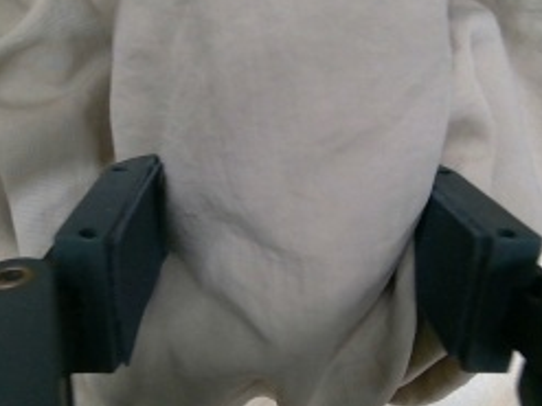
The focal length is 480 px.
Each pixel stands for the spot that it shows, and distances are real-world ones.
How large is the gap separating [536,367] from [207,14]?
70 mm

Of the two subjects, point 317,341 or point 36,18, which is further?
point 36,18

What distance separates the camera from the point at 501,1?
0.107 m

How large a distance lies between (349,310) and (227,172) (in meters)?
0.029

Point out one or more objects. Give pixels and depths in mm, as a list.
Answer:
- garment (275, 128): 74 mm

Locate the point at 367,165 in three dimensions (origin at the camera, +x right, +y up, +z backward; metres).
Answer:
(0.015, 0.006, -0.075)

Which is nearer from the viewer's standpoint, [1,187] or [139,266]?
[139,266]

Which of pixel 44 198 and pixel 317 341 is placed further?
pixel 44 198

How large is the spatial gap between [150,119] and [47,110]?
1.24 inches

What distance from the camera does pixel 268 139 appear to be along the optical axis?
2.93 inches

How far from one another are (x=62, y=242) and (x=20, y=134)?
0.170 ft

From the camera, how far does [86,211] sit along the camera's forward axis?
68 millimetres

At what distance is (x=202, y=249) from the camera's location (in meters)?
0.080

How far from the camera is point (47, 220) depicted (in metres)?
0.101

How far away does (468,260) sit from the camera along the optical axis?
6.7 centimetres

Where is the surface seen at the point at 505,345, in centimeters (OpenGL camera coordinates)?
(3.3, -2.0, -6.9)

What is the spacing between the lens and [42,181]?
0.335 feet

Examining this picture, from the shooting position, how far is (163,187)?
0.083m
